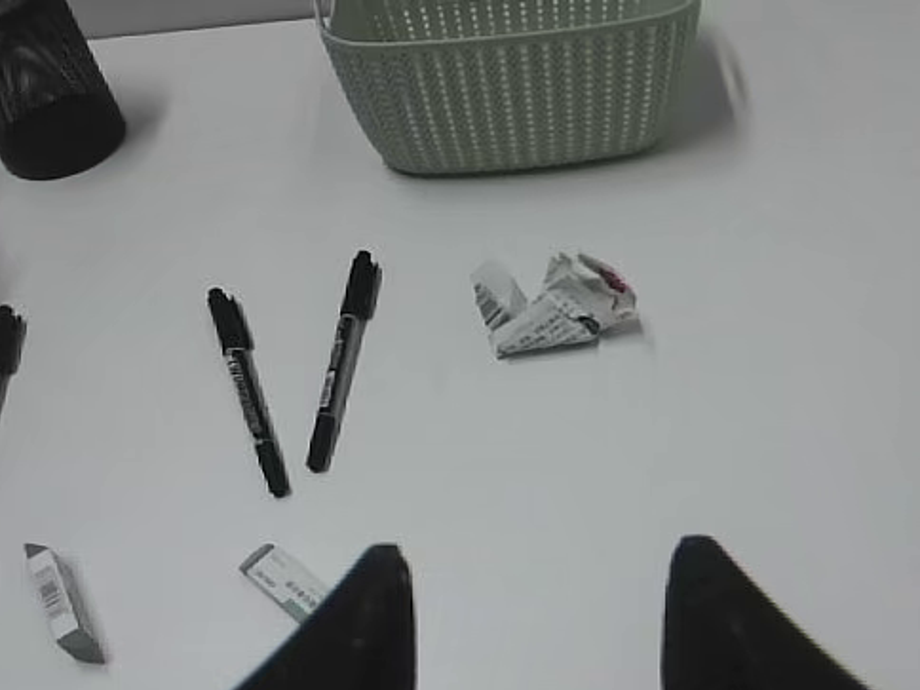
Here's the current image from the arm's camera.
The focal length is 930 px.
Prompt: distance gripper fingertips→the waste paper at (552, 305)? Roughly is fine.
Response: Distance is 33 centimeters.

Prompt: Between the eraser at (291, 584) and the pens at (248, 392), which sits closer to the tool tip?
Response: The closer one is the eraser.

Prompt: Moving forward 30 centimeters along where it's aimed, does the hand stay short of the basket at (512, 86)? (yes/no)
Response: Yes

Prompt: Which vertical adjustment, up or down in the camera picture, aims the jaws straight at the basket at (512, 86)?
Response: Move the hand up.

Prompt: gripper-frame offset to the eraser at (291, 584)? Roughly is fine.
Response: Move the gripper 9 centimeters left, 14 centimeters down and 21 centimeters forward.

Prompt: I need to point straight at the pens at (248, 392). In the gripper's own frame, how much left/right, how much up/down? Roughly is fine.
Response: Aligning the claw with the pens at (248, 392) in gripper coordinates takes 13 centimeters left and 9 centimeters down.

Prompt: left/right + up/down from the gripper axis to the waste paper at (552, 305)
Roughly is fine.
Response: You'd move 1 centimeter right and 6 centimeters down.

